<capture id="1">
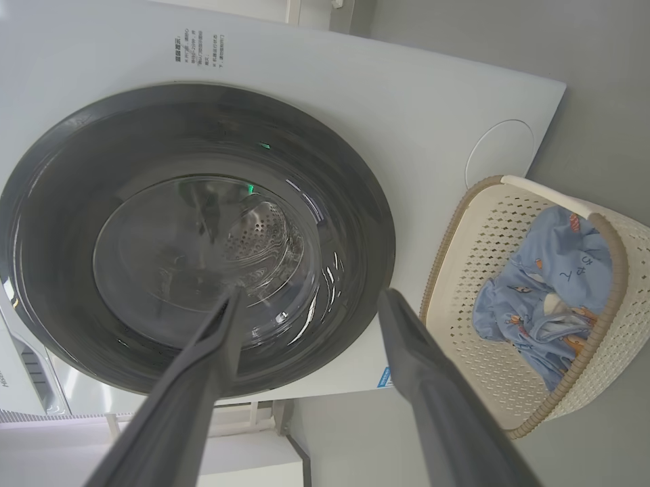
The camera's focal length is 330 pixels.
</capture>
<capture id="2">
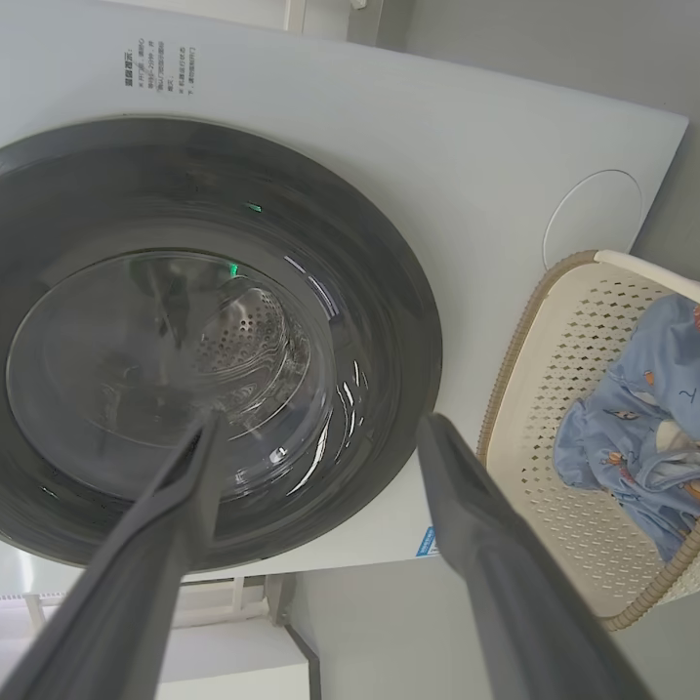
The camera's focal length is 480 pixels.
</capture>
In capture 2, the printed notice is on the left.
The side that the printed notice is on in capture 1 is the left.
